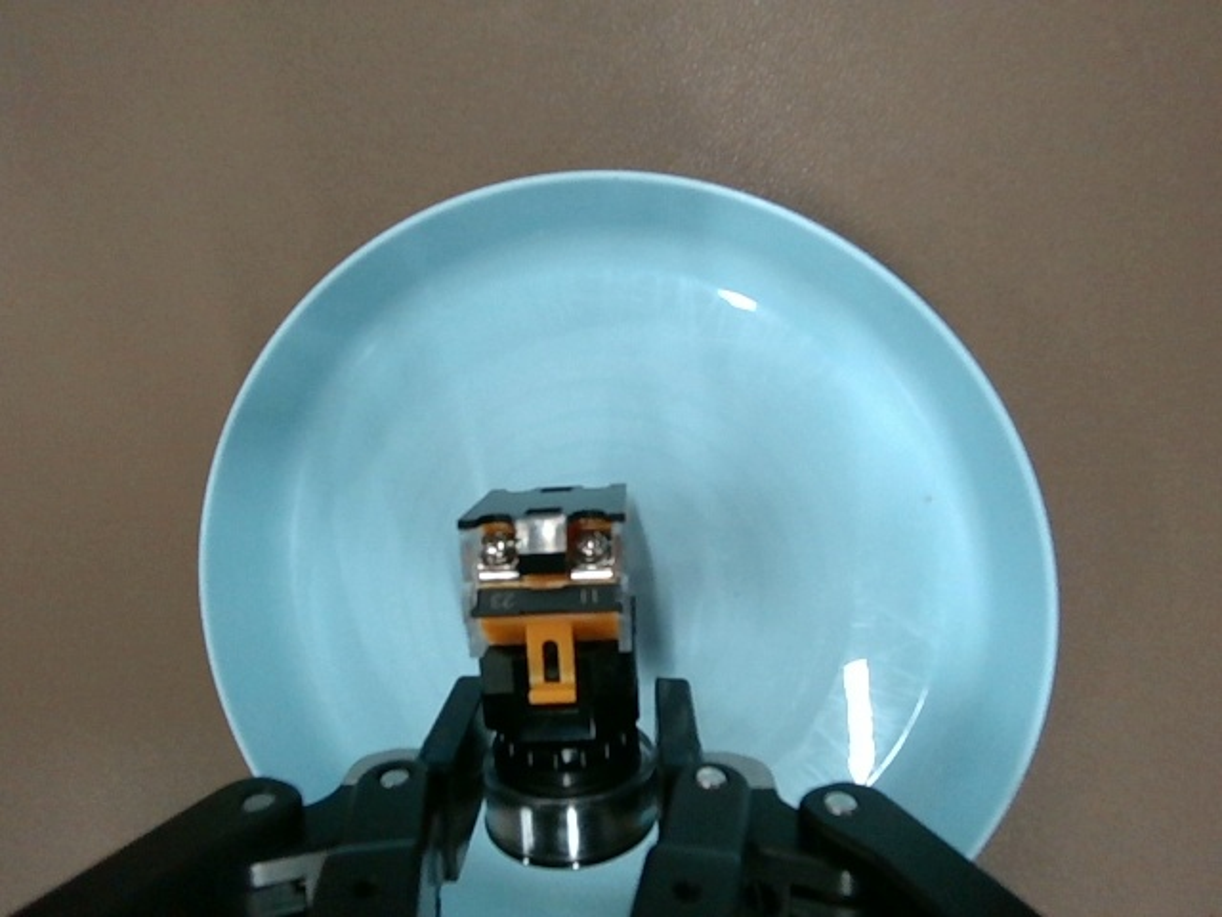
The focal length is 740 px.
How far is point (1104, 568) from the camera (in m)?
0.16
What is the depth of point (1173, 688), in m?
0.16
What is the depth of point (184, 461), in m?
0.19
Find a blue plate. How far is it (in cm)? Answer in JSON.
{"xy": [663, 335], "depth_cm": 16.3}
